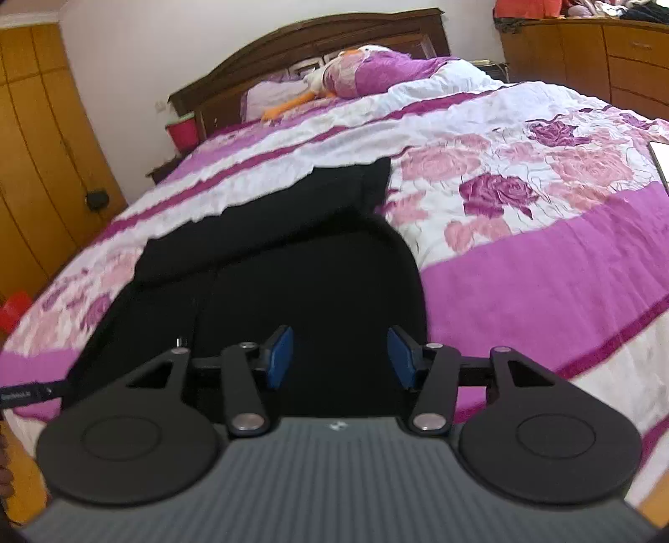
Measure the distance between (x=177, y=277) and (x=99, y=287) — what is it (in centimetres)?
25.4

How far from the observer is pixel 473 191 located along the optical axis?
318mm

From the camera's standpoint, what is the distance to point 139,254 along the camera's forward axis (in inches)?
20.55

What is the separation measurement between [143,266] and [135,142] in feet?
8.241

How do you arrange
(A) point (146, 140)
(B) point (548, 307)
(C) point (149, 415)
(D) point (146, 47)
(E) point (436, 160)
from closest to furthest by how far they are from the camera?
(C) point (149, 415) → (B) point (548, 307) → (E) point (436, 160) → (D) point (146, 47) → (A) point (146, 140)

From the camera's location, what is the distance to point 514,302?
19.6cm

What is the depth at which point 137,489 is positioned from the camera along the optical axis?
3.2cm

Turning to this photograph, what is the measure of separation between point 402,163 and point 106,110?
290.4 centimetres

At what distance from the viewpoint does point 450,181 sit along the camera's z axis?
0.352 m

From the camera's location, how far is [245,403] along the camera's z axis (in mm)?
62

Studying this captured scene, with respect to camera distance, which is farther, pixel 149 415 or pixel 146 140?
pixel 146 140

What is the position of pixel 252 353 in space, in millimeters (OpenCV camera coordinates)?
(-28, 31, 96)

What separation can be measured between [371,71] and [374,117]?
44.0 cm

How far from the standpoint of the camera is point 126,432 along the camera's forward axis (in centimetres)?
4.4

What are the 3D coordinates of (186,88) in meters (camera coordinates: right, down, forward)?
(-1.177, -1.310, 1.939)

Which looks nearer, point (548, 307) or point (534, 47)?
point (548, 307)

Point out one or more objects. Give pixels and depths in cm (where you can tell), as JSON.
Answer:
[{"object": "plush toy", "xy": [334, 79], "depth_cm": 119.8}, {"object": "dresser", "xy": [606, 50]}]

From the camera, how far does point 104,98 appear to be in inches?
74.70
